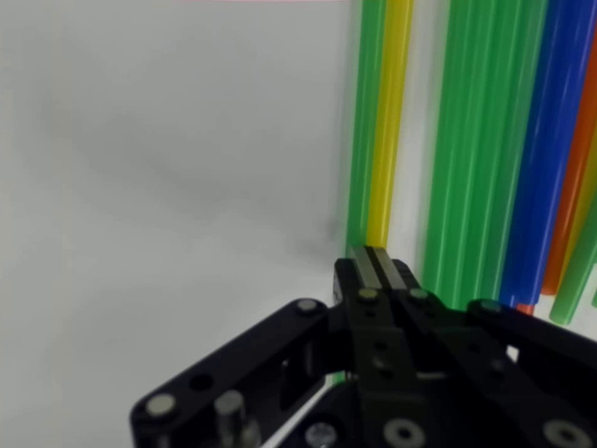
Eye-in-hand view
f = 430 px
The distance between the camera and the spot at pixel (371, 313) comes out to 11.4 centimetres.
From where the picture was taken, the spot at pixel (444, 19) is about 15.0 centimetres away.
When the spot at pixel (286, 341) and the spot at pixel (567, 252) are compared by distance to the camera, the closer is the spot at pixel (286, 341).
From the lens, the spot at pixel (114, 413) is about 19.9 centimetres away.
For the spot at pixel (284, 27) versus the spot at pixel (433, 247), closer to the camera is the spot at pixel (284, 27).
